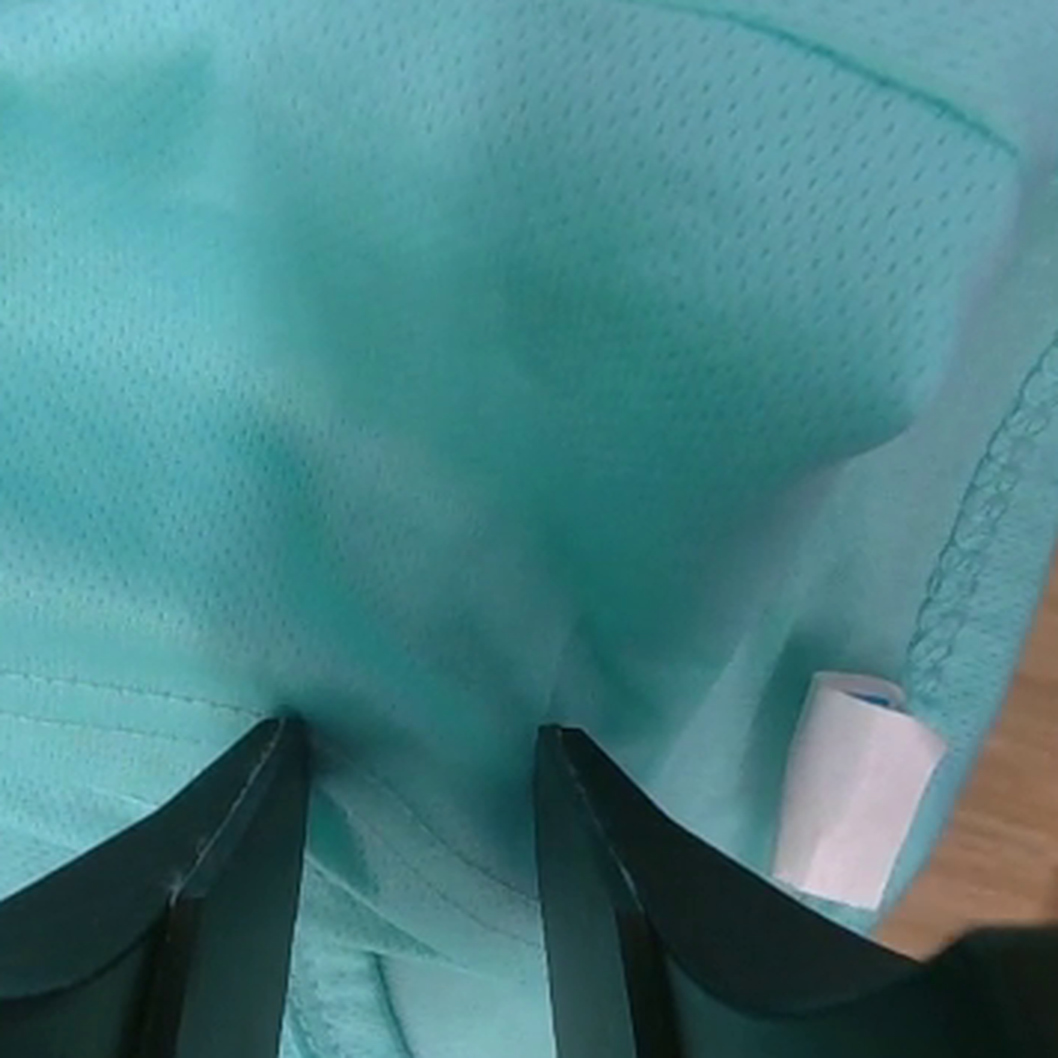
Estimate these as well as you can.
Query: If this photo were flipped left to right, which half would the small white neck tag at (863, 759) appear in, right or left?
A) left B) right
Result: A
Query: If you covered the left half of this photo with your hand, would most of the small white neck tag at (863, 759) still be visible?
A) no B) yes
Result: B
